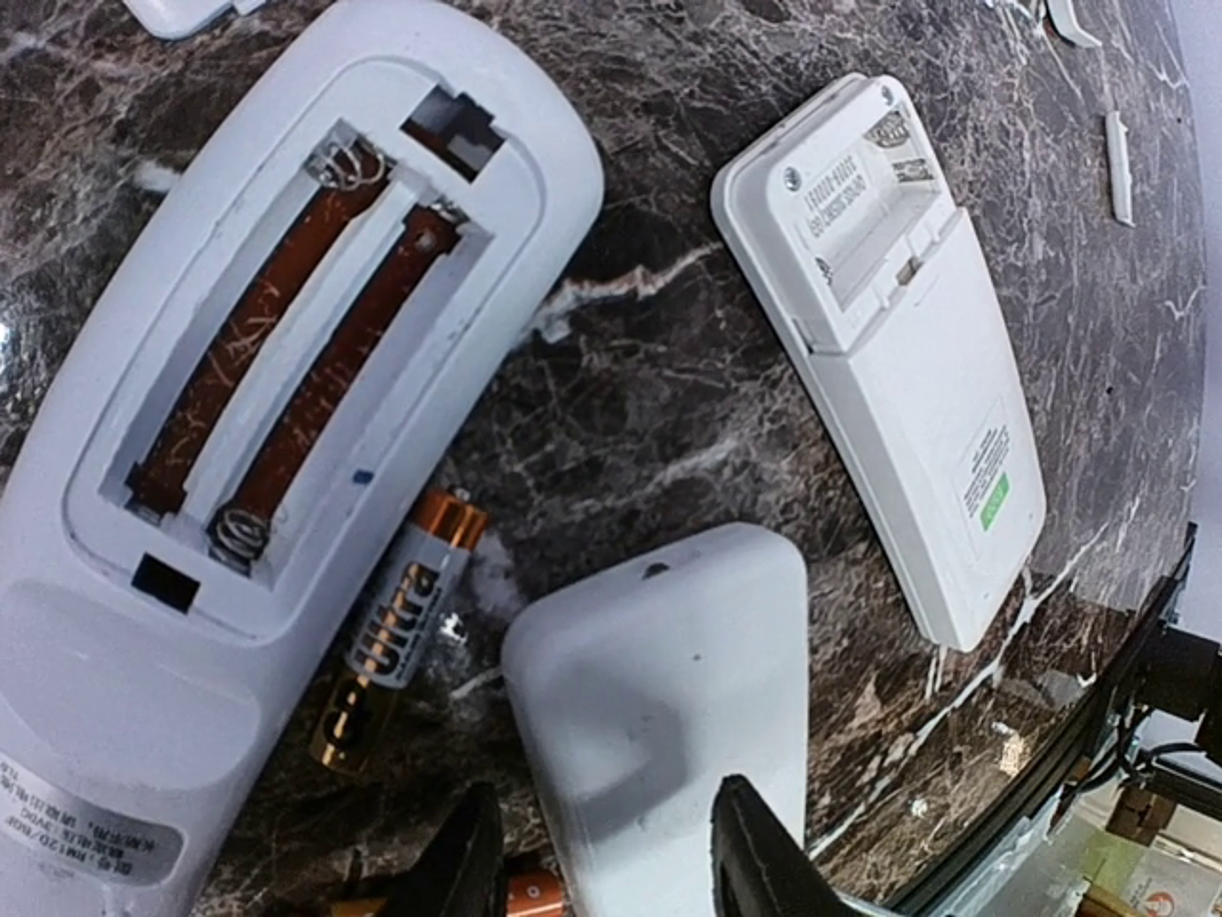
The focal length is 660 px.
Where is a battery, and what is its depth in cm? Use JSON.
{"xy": [417, 577], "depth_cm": 8.1}
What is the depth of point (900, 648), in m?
0.160
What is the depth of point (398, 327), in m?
0.071
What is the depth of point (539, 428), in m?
0.097
